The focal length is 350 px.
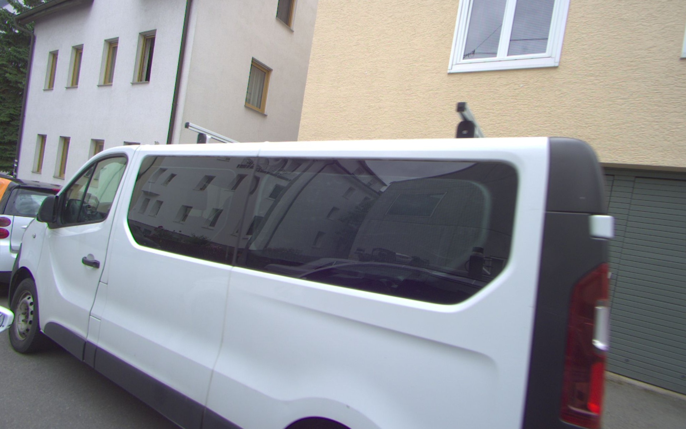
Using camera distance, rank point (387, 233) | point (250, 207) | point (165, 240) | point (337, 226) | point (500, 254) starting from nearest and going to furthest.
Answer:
point (500, 254) < point (387, 233) < point (337, 226) < point (250, 207) < point (165, 240)

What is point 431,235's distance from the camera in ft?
4.39

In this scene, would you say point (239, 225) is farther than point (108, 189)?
No

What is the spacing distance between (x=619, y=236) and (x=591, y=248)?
12 cm

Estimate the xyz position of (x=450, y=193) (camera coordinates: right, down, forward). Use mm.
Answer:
(401, -110, 1333)

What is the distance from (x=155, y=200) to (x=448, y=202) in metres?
2.12

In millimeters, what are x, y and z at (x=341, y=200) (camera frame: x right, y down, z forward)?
(-14, -102, 1590)

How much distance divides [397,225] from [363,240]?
17 centimetres

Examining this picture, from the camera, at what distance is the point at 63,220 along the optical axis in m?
3.08

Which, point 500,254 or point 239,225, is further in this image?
point 239,225

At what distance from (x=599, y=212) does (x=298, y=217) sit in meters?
1.16

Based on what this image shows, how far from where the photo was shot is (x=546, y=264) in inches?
52.0

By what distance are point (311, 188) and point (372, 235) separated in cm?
41

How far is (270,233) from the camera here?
1.71 metres

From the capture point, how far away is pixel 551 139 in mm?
1062

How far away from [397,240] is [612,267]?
684mm

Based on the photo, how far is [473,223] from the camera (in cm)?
129

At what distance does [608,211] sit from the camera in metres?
1.13

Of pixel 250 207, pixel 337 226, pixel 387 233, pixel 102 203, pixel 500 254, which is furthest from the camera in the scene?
pixel 102 203

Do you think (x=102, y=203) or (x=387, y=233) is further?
(x=102, y=203)

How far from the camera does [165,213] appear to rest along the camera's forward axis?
2.41m

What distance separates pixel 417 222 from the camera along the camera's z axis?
1.39 metres

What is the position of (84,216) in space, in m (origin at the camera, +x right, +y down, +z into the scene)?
(-2.27, -0.07, 3.07)
